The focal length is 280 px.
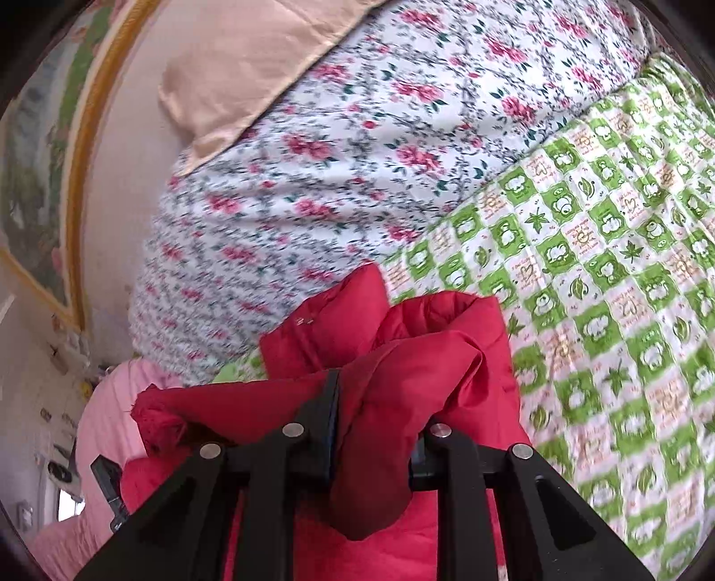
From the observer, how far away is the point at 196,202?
1.094ft

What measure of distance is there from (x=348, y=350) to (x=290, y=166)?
0.794ft

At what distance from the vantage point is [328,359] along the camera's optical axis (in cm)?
35.0

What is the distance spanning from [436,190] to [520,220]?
0.374 ft

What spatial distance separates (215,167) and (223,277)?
0.187 meters

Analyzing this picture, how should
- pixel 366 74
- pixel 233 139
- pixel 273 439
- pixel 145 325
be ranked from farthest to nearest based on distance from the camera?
pixel 145 325
pixel 233 139
pixel 366 74
pixel 273 439

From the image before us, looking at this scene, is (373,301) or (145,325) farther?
(145,325)

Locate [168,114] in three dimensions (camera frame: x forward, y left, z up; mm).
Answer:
(362, 412, 403)

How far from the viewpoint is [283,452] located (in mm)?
67

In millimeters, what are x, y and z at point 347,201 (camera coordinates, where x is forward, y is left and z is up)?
(336, 19, 133)

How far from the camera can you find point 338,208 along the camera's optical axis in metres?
0.343

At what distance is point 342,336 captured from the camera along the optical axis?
33.8 centimetres

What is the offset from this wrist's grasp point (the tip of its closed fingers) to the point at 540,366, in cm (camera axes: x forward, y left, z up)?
(8.6, -16.6, -2.1)

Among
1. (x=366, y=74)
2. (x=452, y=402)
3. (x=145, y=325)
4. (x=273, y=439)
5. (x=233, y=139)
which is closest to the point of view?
(x=273, y=439)

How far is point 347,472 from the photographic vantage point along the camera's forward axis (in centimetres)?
7.3

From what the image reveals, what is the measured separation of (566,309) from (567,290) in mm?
21

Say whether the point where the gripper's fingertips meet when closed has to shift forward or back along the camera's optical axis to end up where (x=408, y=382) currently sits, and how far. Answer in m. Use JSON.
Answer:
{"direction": "back", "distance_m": 0.040}

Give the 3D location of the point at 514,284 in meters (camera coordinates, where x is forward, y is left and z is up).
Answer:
(0.269, -0.167, 0.023)

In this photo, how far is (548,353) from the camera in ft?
0.698

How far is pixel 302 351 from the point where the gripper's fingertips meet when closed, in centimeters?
27.7

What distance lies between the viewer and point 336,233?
15.05 inches

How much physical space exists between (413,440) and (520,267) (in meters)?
0.263

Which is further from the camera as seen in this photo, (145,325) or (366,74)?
(145,325)

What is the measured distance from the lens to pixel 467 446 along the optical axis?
6.9 cm

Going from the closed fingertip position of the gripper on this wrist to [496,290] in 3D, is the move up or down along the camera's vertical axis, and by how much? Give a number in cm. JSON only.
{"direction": "up", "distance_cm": 5.3}

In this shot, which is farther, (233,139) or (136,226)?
(136,226)

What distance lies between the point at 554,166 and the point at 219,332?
2.136 ft
